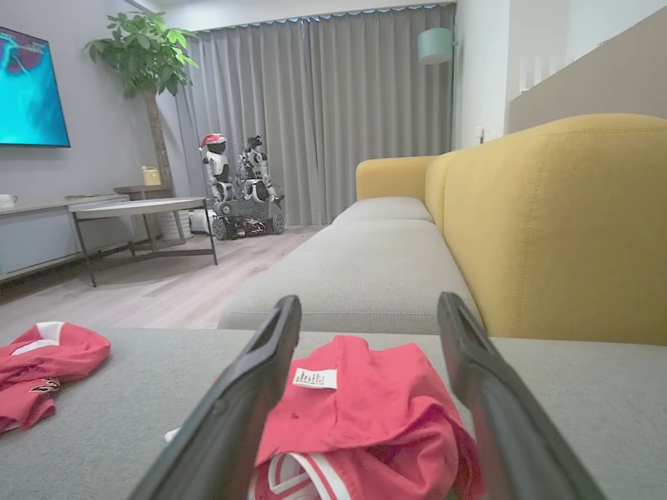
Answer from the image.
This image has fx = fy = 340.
the table at pixel [142, 207] depth (from camera): 2.12 m
camera range to pixel [399, 176]: 2.90 m
pixel [434, 168] distance from lens: 2.17 m
pixel [3, 133] z-depth: 2.30 m
pixel [293, 41] distance from lens: 3.75 m
pixel [169, 81] vs pixel [367, 203] farther: Pixel [169, 81]
pixel [6, 89] range from camera: 2.32 m
